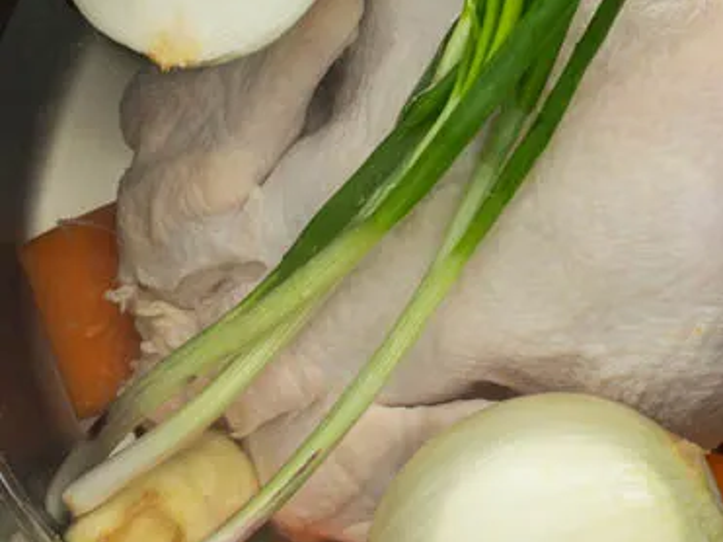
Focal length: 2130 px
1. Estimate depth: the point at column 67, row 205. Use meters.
about 0.578m
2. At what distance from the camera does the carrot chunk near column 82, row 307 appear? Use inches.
about 22.2in
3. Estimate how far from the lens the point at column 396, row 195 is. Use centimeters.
about 49.5cm
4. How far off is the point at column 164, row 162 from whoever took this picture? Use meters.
about 0.554m
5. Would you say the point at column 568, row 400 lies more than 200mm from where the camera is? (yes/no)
yes
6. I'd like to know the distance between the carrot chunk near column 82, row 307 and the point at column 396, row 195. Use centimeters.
about 11.2cm
